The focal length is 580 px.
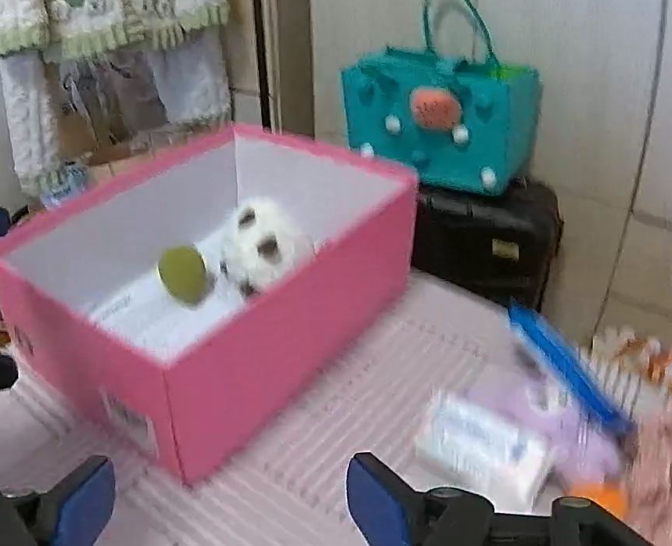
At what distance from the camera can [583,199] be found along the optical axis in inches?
43.12

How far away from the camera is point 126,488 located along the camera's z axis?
0.337 m

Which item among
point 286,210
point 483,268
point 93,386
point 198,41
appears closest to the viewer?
point 93,386

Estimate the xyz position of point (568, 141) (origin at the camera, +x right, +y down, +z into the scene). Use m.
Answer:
(0.457, -0.259, 1.054)

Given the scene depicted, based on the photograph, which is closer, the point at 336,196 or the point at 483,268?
the point at 336,196

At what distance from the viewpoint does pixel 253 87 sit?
4.819 feet

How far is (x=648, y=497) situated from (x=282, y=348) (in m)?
0.262

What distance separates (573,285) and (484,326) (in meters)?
0.794

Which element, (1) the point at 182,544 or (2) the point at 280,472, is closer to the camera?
(1) the point at 182,544

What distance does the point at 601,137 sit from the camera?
3.333ft

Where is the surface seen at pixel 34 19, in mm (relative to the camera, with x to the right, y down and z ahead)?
(-569, -524, 971)

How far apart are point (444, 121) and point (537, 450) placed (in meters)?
0.700

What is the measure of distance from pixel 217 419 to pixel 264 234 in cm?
18.4

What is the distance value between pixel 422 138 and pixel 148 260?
610mm

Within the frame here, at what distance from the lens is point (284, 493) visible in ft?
1.135

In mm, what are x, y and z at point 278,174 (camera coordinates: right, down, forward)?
(-54, -96, 563)

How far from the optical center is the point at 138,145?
139.9cm

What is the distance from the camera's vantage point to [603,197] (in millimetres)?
1071

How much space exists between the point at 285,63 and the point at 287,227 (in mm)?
1033

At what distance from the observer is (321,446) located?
1.248 ft

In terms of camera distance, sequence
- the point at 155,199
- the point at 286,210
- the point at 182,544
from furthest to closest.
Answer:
the point at 286,210 → the point at 155,199 → the point at 182,544

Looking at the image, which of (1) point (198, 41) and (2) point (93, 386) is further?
(1) point (198, 41)

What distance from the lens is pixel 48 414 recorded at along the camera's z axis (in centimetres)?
38.3
